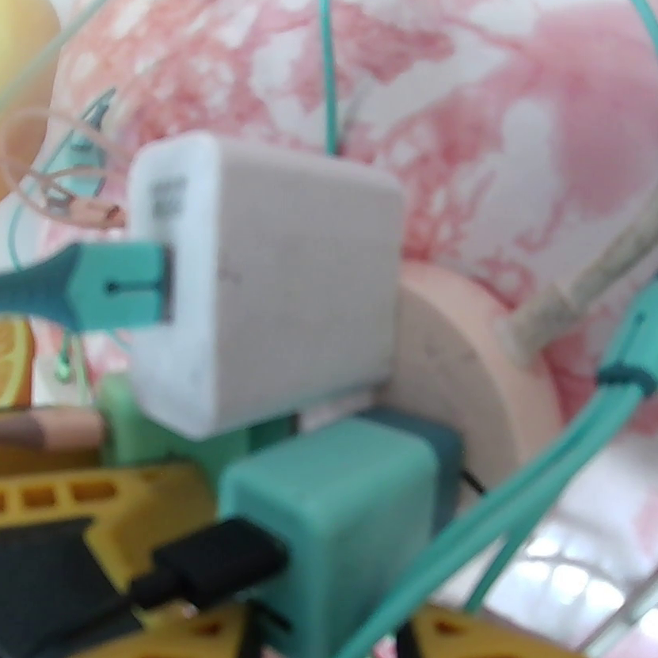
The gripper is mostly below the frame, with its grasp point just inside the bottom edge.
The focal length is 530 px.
1. How close are the fingertips to the teal plug at pixel column 330, row 525, distance-wise in cm? Roughly is fine.
roughly 3 cm
